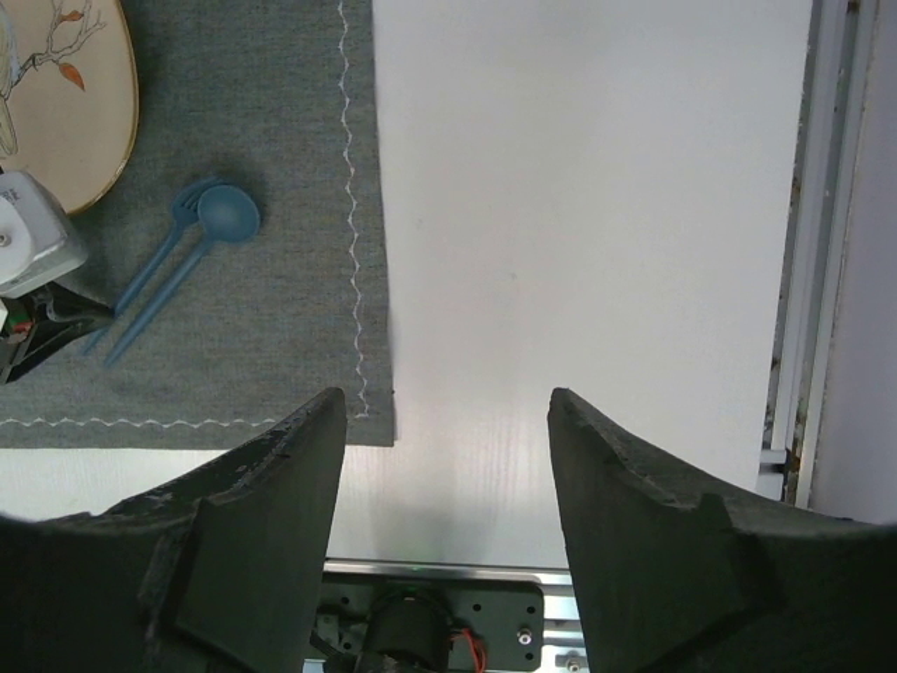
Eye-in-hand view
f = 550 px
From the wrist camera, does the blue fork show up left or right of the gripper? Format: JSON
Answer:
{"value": "left"}
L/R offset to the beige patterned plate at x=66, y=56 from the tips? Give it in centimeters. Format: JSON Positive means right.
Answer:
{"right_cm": -24.9}
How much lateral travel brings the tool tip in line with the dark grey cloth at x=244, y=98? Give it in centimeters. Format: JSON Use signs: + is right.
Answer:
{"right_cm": -13.5}
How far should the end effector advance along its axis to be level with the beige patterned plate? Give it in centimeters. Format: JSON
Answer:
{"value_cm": 28.6}
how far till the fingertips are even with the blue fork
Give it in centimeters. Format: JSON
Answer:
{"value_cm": 22.8}
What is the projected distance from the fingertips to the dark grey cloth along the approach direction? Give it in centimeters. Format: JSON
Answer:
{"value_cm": 27.0}
